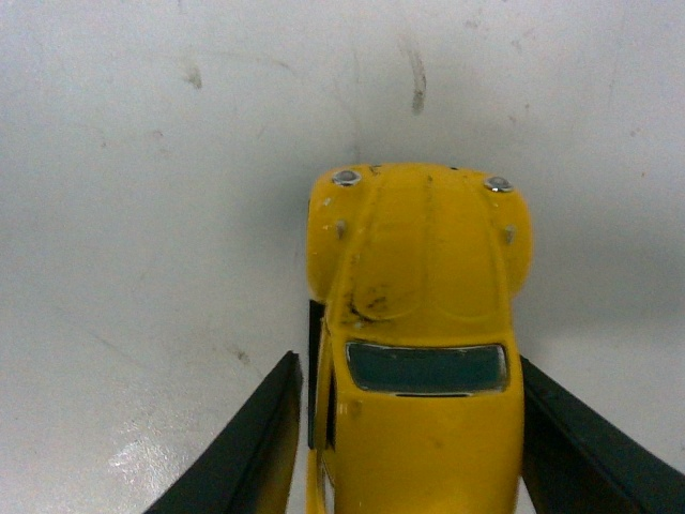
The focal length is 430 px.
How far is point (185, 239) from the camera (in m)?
0.106
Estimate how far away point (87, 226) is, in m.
0.105
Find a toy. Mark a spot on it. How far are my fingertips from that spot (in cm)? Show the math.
Where the fingertips would meet: pixel (376, 358), depth ≈ 10.0 cm
Toy: pixel (420, 248), depth ≈ 7.9 cm
Ahead = object depth − fingertip depth = 7.9 − 10.0 = -2.1 cm
Right of the fingertips ≈ 0.6 cm
Down from the fingertips ≈ -2.5 cm
Straight-line distance = √(ahead² + right² + down²) = √((-2.1)² + 0.6² + (-2.5)²) = 3.3 cm
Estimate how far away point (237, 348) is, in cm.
11.1
